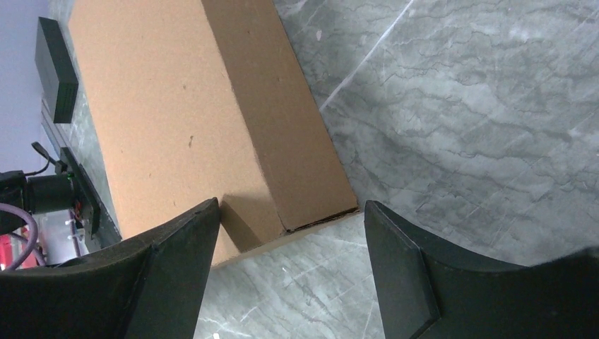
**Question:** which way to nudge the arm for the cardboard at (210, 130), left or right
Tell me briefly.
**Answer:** left

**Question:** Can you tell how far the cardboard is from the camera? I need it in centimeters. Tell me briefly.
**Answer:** 14.8 centimetres from the camera.

